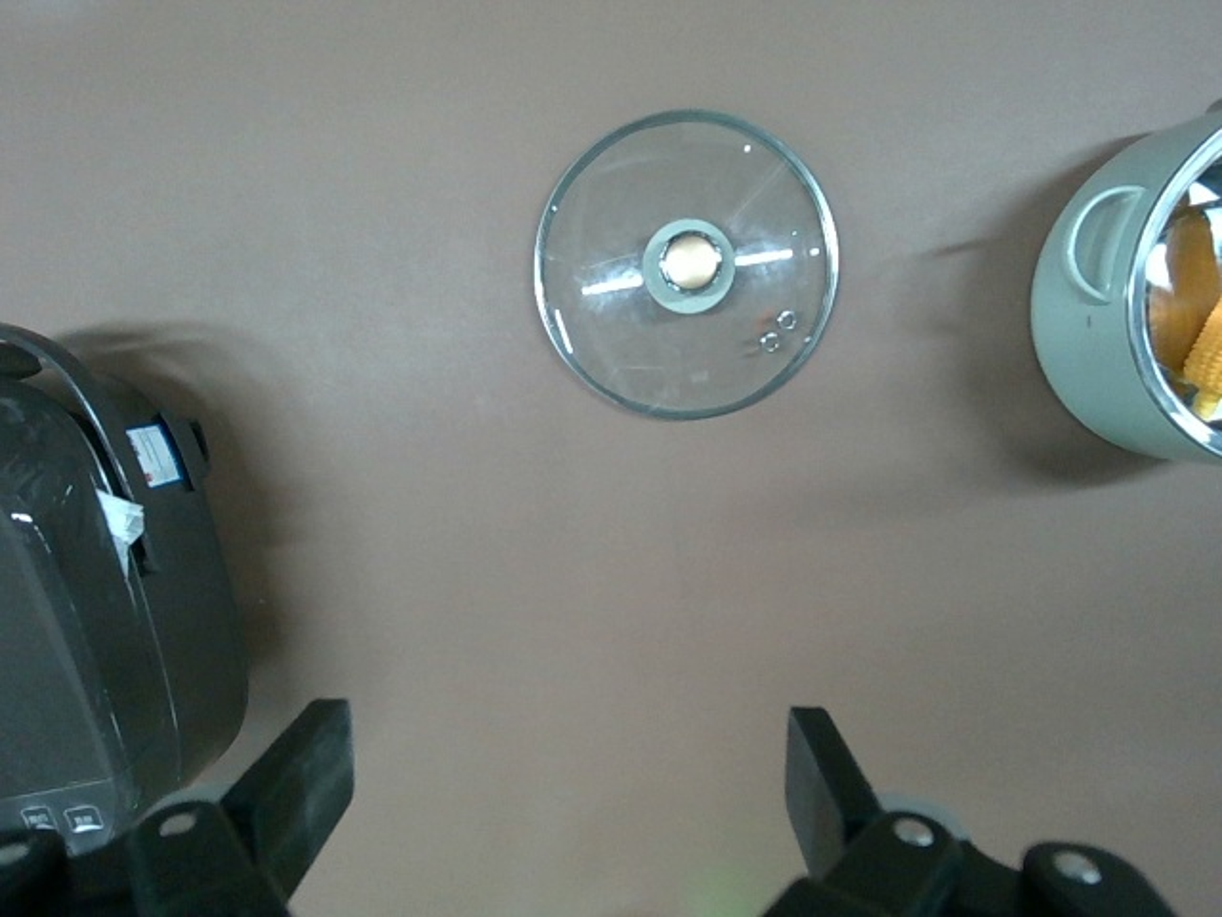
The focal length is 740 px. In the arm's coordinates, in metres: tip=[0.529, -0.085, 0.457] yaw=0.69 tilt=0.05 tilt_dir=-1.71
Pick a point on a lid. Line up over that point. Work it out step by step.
Lid: at (684, 249)
Going straight down, the gripper lands at: (626, 473)
Gap right in the image ~ 0.048 m
Gap up in the image ~ 0.174 m
Image right, in the arm's axes = (cos(yaw), sin(yaw)) = (cos(0.69), sin(0.69)) = (0.771, 0.637)
Image up, in the arm's axes = (-sin(yaw), cos(yaw)) = (-0.637, 0.771)
Move = gap right * image right + gap up * image up = 0.048 * (0.771, 0.637) + 0.174 * (-0.637, 0.771) = (-0.074, 0.165) m
New position = tip + move = (0.529, -0.085) + (-0.074, 0.165) = (0.455, 0.080) m
Distance to move = sqrt((-0.074)**2 + 0.165**2) = 0.181 m
Lined up before moving (within 0.02 m)? 0.181 >= 0.02, so no
